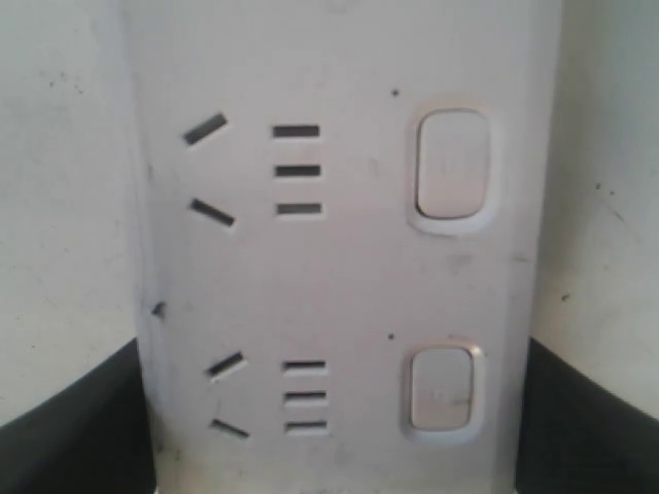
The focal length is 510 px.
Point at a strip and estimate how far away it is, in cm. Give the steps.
Position in the image: (340, 269)
Edges: (131, 247), (538, 247)
Size in pixels = 538 - 131 = 407 px
True size ≈ 6.6 cm
Distance = focal length · true size / size in pixels = 510 · 6.6 / 407 = 8.3 cm
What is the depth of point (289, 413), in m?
0.090
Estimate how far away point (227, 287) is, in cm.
8.3
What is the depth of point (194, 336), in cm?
8.6
